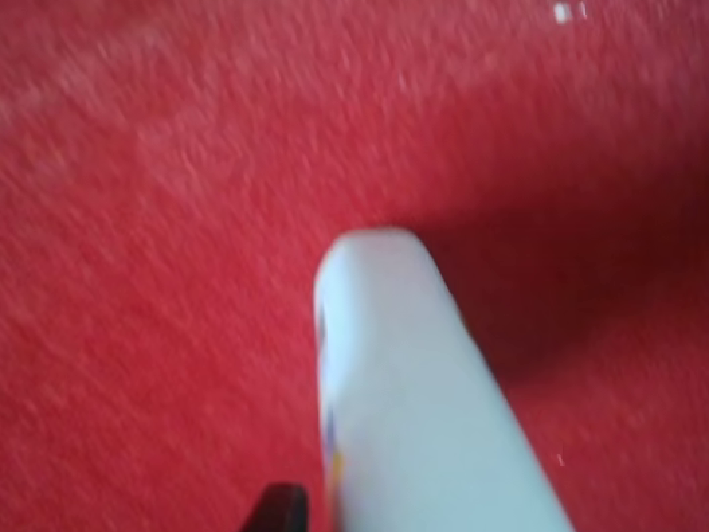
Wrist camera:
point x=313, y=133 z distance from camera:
20cm
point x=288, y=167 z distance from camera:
20cm
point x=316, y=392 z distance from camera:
22cm
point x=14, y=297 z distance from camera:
21cm
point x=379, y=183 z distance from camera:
21cm
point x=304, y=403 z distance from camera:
23cm
